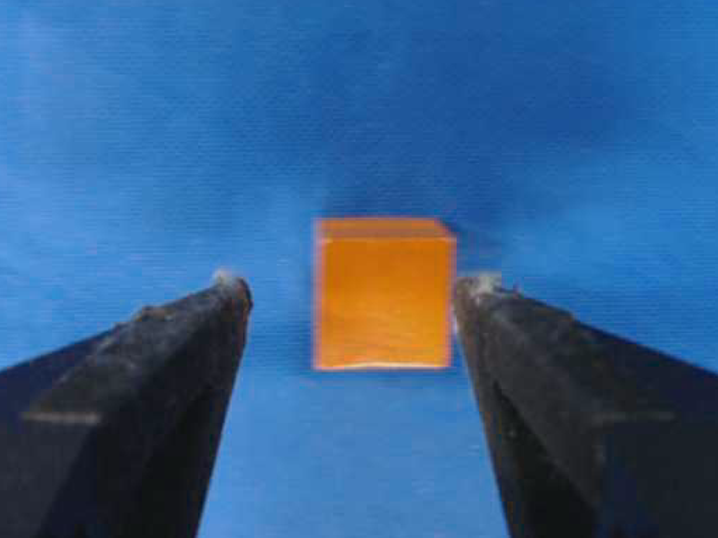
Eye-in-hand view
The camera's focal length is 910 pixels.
Q: Who's farther from the camera here, the surface at [99, 6] or the surface at [488, 325]?
A: the surface at [99, 6]
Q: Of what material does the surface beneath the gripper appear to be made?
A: It appears to be made of woven fabric.
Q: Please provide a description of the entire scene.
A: An orange block rests on a blue, fabric-like surface near the centre of the view. Two dark gripper fingers extend inward from the lower left and lower right, with their tips on either side of the block. The image is somewhat blurry.
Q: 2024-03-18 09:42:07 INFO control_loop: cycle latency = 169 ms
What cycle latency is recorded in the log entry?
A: 169 ms
Q: Relative to the camera, is the surface at [586, 469] farther off than the surface at [328, 125]?
A: no
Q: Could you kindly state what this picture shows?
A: The picture shows an orange block on a blue surface, positioned between the two dark fingers of a gripper.
